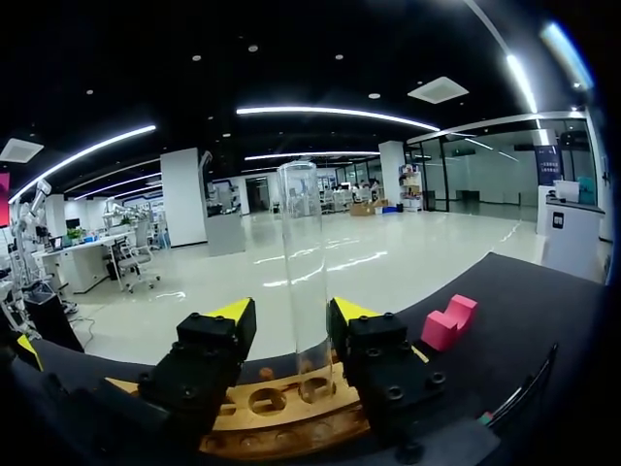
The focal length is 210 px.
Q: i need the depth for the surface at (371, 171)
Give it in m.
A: About 5.96 meters
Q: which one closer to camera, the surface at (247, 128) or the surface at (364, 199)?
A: The surface at (247, 128)
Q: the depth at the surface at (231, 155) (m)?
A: About 5.30 meters
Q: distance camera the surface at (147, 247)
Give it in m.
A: About 2.25 meters
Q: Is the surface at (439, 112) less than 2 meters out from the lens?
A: No
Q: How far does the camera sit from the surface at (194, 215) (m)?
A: About 4.46 meters
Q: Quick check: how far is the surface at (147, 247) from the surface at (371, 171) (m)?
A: About 6.05 meters
